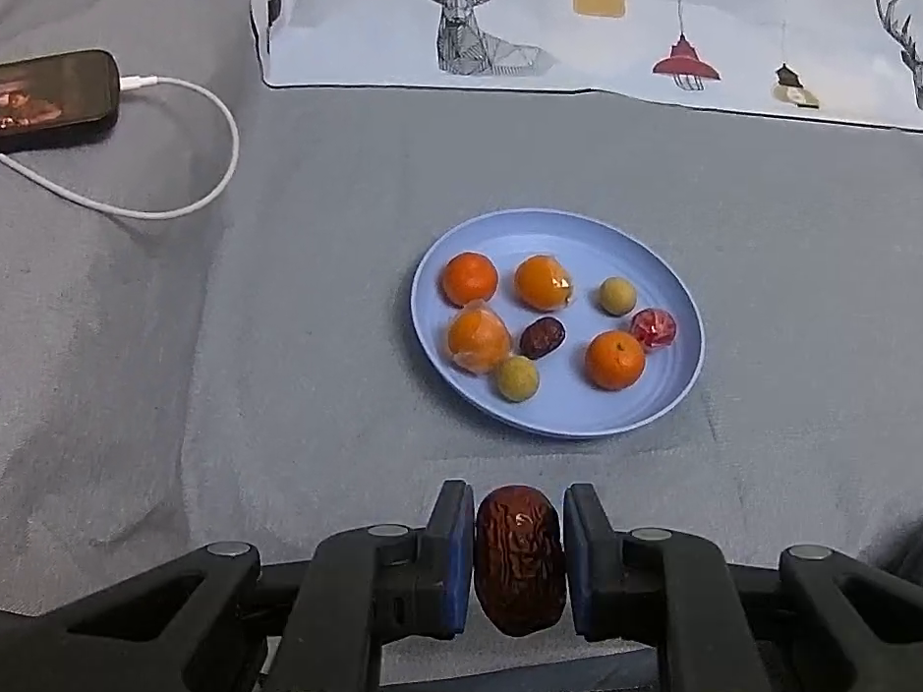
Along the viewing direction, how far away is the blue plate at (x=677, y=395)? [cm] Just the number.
44.6
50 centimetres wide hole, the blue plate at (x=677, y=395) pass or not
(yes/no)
yes
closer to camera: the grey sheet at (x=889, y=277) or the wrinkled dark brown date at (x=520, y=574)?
wrinkled dark brown date
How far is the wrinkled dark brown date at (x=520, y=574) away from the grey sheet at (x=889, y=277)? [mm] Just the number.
576
